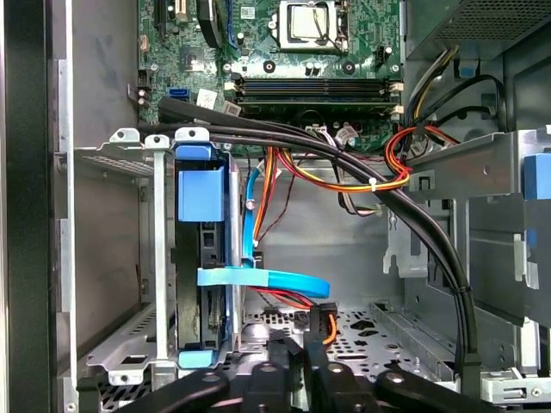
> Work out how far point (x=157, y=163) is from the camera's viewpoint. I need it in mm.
175 mm.
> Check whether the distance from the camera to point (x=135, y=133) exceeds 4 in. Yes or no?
Yes.
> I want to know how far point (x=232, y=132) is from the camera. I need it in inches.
9.5 in.
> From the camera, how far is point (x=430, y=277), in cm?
28.3 cm.
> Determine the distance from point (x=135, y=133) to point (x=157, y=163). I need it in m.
0.018 m.
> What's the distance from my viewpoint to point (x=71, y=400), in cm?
16.0 cm.
